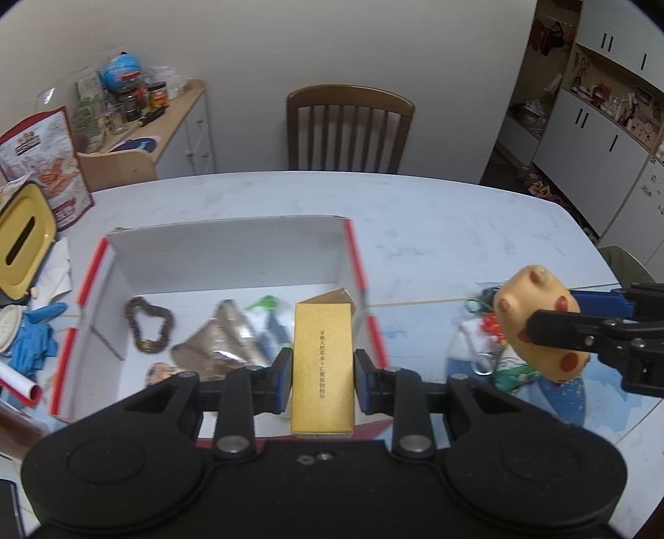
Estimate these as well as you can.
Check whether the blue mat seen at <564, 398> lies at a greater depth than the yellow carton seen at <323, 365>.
yes
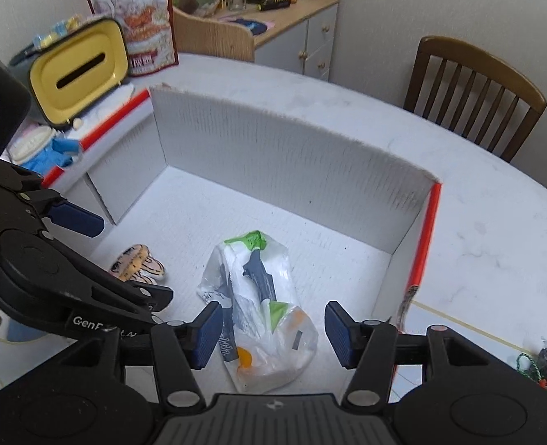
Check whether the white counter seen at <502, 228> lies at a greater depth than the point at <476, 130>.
no
